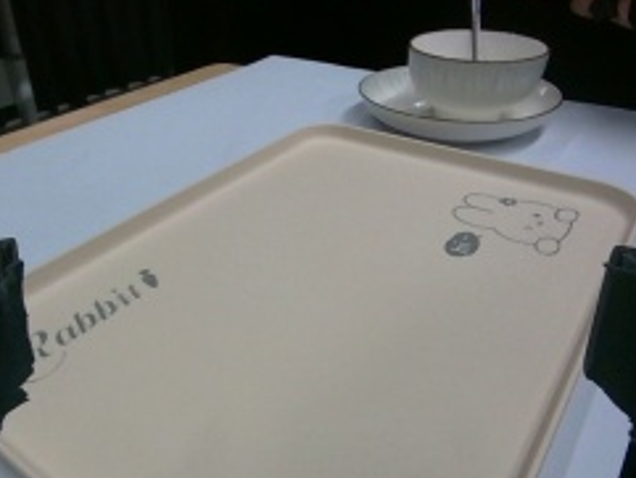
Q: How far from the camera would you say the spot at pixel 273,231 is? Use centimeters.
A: 37.5 cm
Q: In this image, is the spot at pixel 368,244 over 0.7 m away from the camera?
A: no
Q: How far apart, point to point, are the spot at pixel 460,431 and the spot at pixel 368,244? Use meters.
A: 0.147 m
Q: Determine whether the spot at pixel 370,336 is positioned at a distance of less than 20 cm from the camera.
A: no
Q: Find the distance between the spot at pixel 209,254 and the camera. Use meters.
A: 0.349 m
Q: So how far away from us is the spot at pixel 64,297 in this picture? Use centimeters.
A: 30.7 cm
